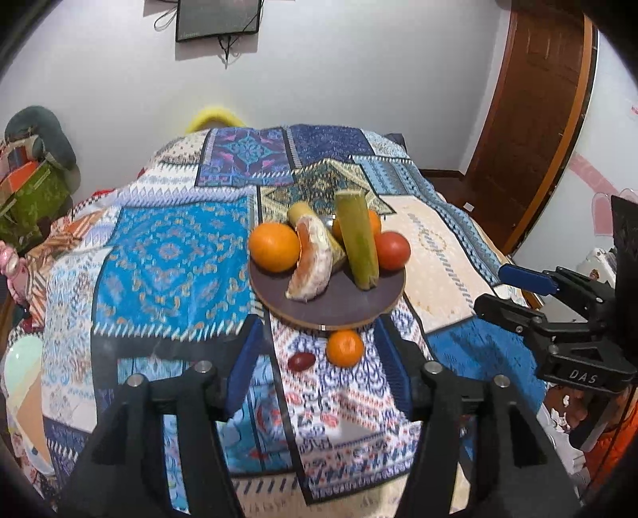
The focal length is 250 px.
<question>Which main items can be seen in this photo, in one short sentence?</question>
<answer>Several fruits, a plate, a patchwork cloth, a door and robot grippers are visible.</answer>
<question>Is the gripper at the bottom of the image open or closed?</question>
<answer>It is open.</answer>
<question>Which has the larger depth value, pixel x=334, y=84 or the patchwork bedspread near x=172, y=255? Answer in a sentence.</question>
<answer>Pixel x=334, y=84 is farther.</answer>
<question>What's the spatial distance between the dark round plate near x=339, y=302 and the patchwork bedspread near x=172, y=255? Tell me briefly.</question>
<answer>Roughly 22.7 centimeters.</answer>
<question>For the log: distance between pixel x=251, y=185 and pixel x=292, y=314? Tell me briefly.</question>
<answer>Approximately 29.7 centimeters.</answer>
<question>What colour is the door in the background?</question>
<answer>The door is brown.</answer>
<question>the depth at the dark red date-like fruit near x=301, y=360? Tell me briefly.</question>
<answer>21.8 centimeters.</answer>
